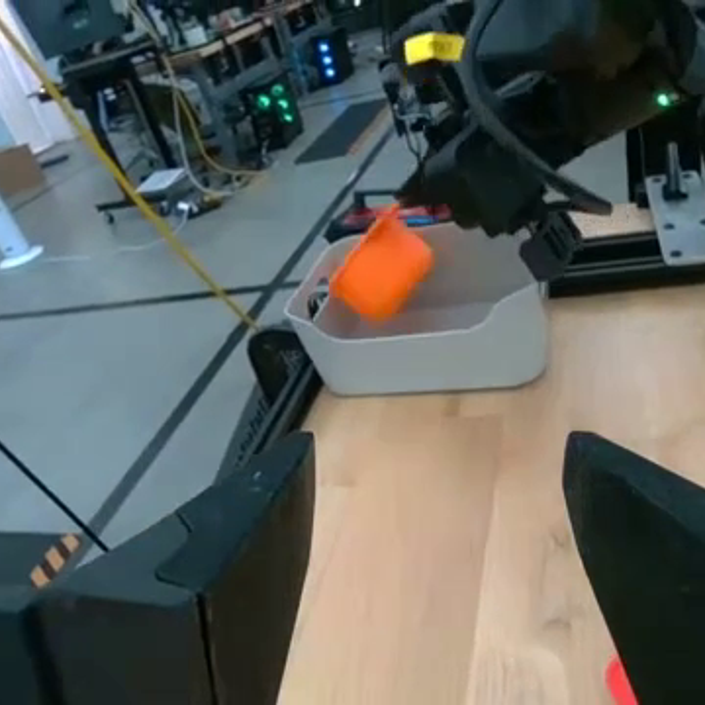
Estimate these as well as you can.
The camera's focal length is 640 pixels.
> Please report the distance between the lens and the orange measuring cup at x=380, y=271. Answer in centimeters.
The orange measuring cup at x=380, y=271 sits about 49.5 centimeters away.
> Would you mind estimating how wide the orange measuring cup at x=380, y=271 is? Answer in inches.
Around 2.3 inches, I'd say.
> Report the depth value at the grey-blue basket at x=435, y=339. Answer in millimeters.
It's roughly 453 millimeters from the lens.
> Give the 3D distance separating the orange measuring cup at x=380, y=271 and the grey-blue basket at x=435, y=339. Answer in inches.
Roughly 3.1 inches.
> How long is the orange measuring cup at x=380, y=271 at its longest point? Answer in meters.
Best guess, 0.084 meters.
